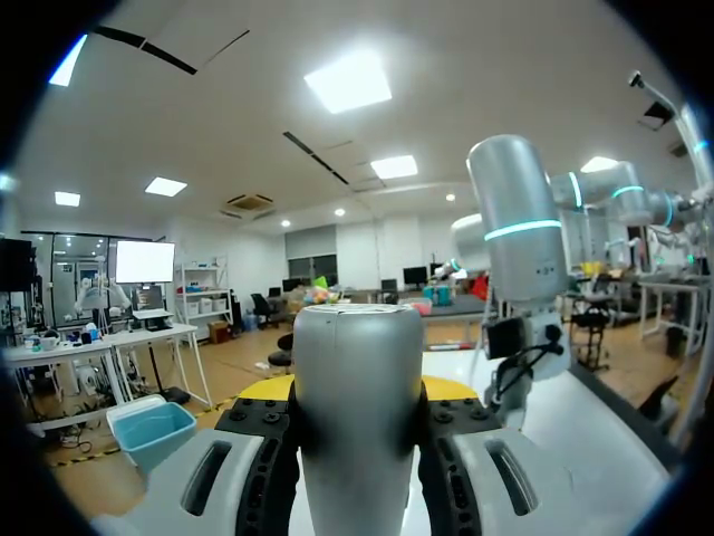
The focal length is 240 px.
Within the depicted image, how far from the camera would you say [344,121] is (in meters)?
2.06

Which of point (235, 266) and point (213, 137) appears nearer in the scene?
point (213, 137)

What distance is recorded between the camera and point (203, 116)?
4.819 ft

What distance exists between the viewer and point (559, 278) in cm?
18.2

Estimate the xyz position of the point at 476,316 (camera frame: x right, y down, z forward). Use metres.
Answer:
(0.782, 0.273, 1.470)

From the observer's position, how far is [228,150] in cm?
216.4

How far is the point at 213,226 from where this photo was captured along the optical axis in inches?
171.95

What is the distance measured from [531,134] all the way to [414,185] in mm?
2240

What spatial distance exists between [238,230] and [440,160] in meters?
4.51

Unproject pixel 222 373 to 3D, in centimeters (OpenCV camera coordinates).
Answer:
(-168.6, 116.8, 231.5)

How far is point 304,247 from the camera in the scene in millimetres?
5705

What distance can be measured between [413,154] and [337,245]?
309.1 cm

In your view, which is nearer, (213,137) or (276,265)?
(213,137)

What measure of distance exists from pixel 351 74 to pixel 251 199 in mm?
3111

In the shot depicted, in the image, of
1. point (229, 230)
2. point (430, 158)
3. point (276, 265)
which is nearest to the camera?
point (430, 158)

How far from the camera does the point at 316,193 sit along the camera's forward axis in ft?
12.98

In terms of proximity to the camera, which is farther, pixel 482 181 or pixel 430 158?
pixel 430 158

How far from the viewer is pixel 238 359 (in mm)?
2888

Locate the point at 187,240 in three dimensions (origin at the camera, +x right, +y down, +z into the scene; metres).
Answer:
(-3.552, -0.732, 3.818)

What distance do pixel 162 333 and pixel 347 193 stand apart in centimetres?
366.5

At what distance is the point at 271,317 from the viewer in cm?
529.6

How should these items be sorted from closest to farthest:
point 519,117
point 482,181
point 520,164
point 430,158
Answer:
point 520,164
point 482,181
point 519,117
point 430,158

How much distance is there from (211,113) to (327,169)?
6.185ft
